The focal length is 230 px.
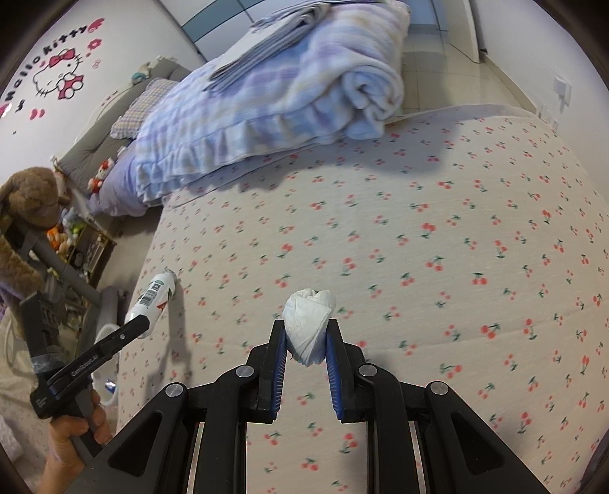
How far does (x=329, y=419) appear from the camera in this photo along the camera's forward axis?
0.162 meters

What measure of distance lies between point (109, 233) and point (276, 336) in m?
2.054

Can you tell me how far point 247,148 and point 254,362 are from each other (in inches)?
10.74

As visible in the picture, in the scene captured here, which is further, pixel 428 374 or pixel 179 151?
pixel 179 151

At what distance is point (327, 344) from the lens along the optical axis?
0.340 feet

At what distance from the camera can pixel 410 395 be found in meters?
0.067

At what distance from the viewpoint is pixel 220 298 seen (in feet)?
0.862

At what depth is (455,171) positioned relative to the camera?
0.210 m

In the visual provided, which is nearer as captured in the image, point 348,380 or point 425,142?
point 348,380

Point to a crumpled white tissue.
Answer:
(308, 323)

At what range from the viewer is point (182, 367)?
0.240 metres

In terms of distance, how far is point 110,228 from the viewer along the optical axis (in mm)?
1394

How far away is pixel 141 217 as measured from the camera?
50.72 inches

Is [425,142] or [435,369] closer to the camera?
[435,369]

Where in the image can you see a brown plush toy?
(27, 213)

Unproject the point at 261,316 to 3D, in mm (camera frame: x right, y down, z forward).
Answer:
(-46, 49, 231)

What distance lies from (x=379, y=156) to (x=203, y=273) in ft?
0.899

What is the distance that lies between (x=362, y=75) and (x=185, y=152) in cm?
31.4

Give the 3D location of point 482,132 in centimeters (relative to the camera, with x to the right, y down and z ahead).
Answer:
(24.2, -18.6, 21.4)
